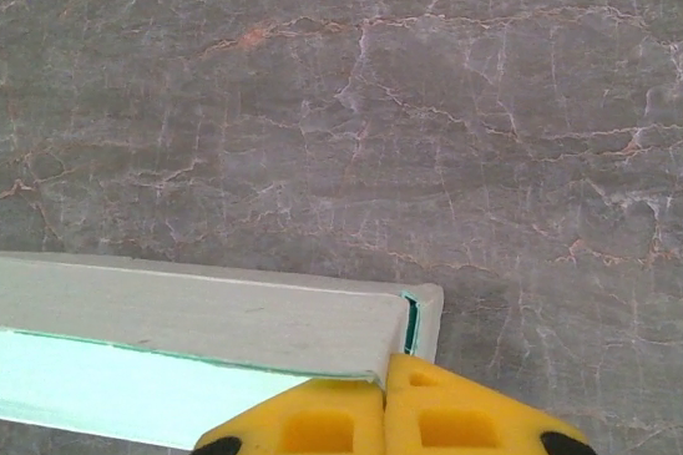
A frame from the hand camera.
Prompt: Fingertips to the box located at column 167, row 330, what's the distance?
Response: 42 mm.

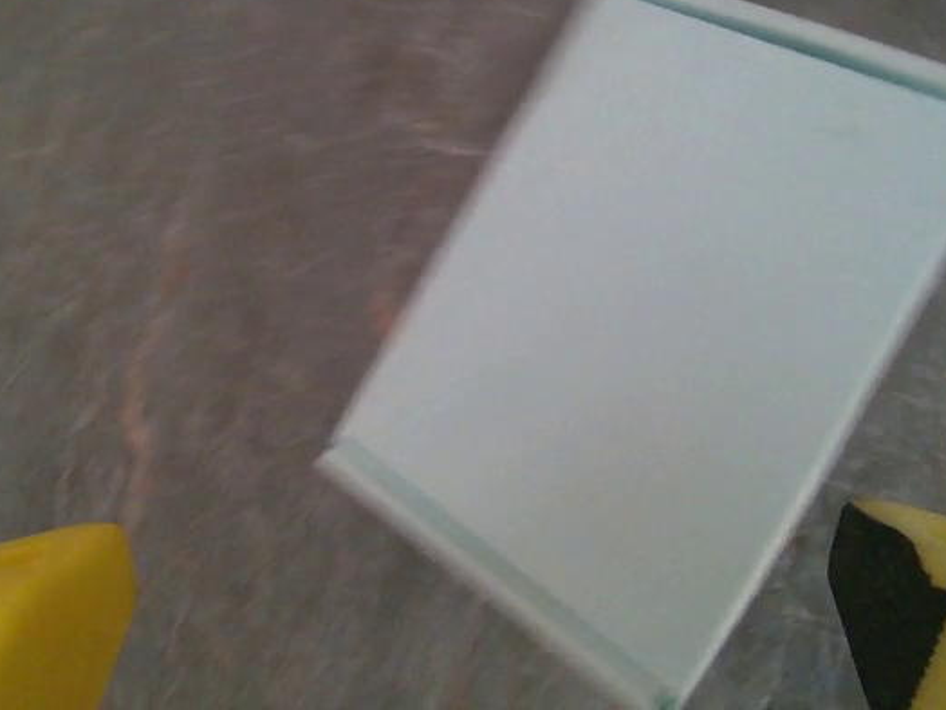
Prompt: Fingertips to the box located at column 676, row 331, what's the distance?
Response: 88 mm.

